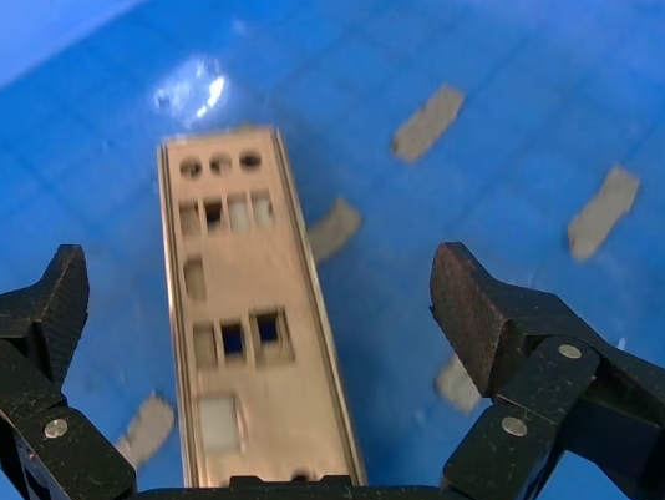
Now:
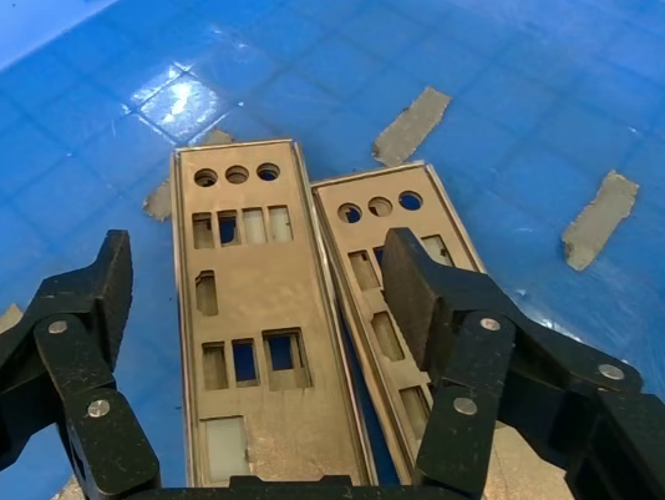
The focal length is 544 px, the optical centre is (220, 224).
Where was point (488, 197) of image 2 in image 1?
[499, 190]
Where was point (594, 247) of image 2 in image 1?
[597, 238]
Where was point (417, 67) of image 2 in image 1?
[433, 66]
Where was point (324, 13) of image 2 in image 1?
[344, 11]
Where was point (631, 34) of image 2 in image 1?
[638, 36]
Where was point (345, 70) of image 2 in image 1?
[365, 67]
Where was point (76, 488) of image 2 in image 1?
hidden
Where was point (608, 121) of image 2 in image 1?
[613, 120]
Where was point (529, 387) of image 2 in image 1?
on the gripper
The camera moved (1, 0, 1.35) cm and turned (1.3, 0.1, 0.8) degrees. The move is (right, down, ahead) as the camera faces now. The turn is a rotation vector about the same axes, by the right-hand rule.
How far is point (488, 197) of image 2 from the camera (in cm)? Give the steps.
In image 1: (499, 190)
Lens distortion: small
With the camera's turn undone = (499, 190) rotated by (-1.3, -0.1, -0.8) degrees = (497, 199)
Shift in x = 497 - 488 = 9 px, too small to triangulate
Depth: about 18.8 cm
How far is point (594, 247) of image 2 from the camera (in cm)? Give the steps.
In image 1: (597, 238)
Lens distortion: small
With the camera's turn undone = (597, 238) rotated by (-1.3, -0.1, -0.8) degrees = (596, 245)
Shift in x = 596 - 594 = 2 px, too small to triangulate
Depth: about 17.5 cm
